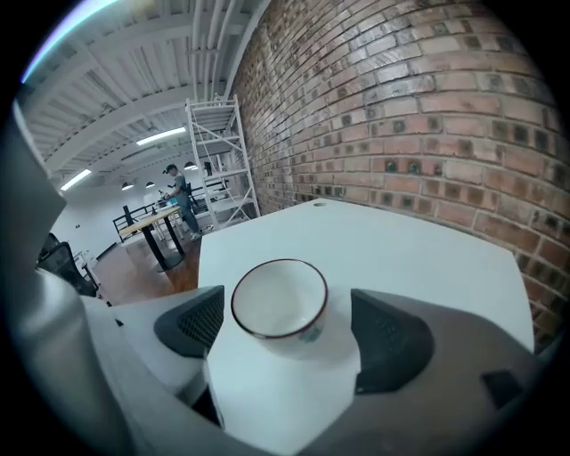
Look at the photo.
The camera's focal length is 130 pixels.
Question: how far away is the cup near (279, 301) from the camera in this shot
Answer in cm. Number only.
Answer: 13.9

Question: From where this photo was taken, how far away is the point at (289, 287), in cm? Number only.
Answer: 13.9

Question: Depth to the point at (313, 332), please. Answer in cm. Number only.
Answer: 7.8

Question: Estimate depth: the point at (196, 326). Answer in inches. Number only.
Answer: 1.9

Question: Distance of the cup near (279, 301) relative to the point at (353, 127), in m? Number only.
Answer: 0.601

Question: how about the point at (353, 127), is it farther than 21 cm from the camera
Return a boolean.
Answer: true

